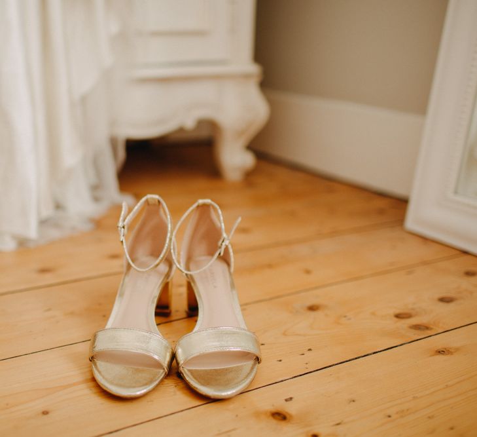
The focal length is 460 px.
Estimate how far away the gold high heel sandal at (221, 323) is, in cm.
69.3
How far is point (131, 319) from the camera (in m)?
0.694
